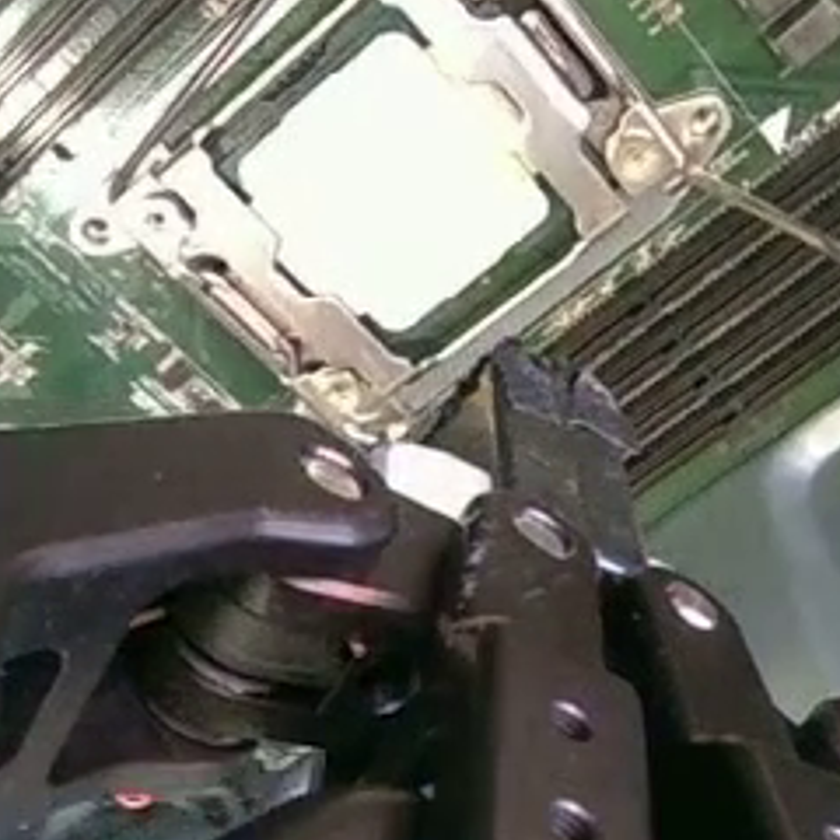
the cpu width across	4.6 cm
